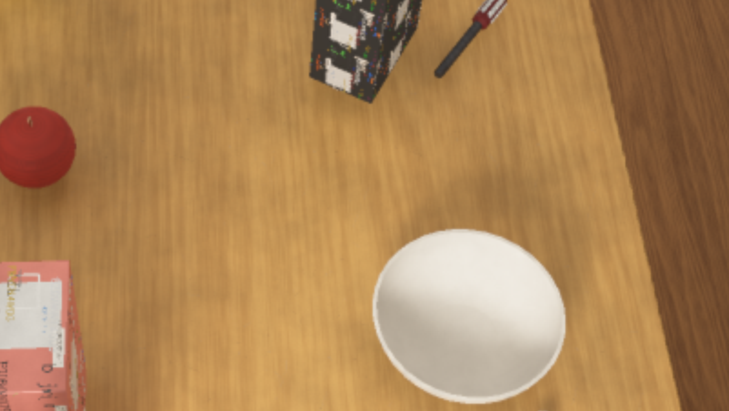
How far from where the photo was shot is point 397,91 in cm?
132.4

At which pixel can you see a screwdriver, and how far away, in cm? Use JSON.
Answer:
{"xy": [479, 22], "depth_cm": 135.6}

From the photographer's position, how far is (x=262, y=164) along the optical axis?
4.173ft

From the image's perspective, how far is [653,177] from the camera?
211.2 centimetres

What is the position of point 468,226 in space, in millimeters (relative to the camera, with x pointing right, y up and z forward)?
(85, -17, 1256)

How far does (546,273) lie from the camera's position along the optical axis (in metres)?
1.185

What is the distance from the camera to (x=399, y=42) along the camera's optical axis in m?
1.314

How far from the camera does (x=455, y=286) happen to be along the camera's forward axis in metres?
1.216

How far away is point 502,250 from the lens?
47.37 inches

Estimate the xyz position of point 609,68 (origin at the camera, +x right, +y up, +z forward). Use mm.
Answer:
(354, 199, 2208)

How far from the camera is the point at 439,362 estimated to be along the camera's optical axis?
3.881 ft
